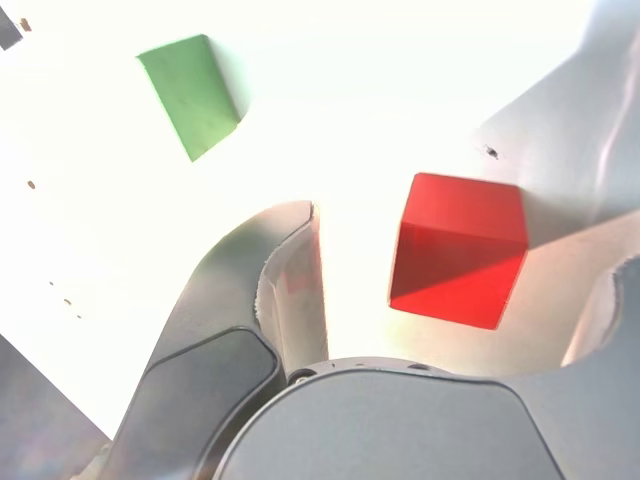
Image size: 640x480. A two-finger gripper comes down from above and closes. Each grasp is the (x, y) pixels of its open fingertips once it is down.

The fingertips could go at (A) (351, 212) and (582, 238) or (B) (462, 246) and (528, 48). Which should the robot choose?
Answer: A

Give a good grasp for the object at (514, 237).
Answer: [[377, 217], [542, 246]]

